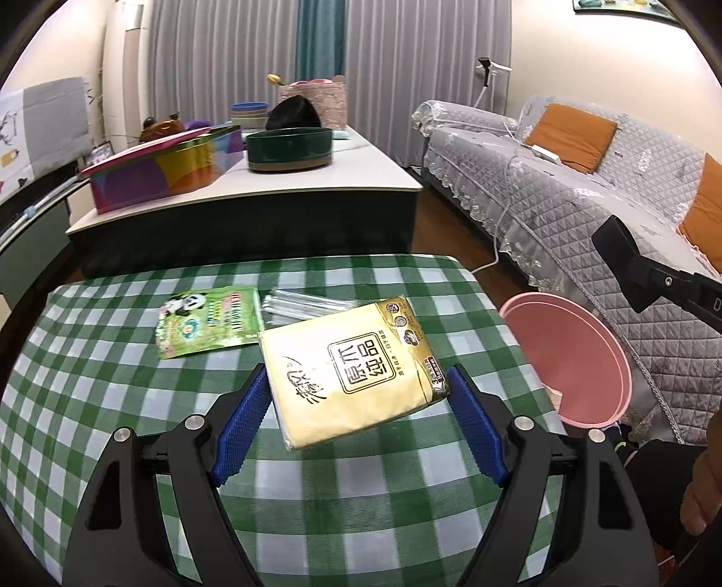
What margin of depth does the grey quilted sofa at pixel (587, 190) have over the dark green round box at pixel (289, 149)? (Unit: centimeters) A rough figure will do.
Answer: 18 cm
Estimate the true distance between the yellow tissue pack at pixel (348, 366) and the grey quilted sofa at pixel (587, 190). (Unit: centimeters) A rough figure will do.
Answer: 82 cm
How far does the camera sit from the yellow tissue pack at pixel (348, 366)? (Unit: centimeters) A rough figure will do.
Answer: 11 cm
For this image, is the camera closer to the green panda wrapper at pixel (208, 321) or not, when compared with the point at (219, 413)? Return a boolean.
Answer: False
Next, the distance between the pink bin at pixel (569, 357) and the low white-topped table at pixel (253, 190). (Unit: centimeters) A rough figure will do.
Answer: 57 cm
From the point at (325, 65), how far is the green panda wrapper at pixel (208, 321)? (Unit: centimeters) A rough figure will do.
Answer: 201 cm
